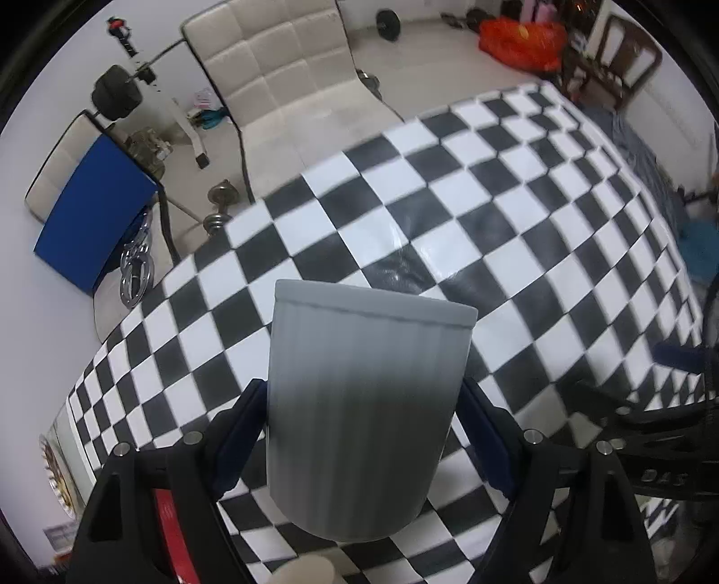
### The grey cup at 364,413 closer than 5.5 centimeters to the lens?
No.

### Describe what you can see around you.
My gripper is around a ribbed grey cup above a table with a black and white checkered covering. Beyond the table are pale padded chairs, one with something blue over its back, and a wooden chair. An orange-red bag and some dumbbells are on the floor in the background.

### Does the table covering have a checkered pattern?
Yes, it does.

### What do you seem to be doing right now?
Gripping a cup to move it

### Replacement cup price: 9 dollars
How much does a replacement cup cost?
9 dollars

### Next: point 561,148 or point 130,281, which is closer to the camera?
point 561,148

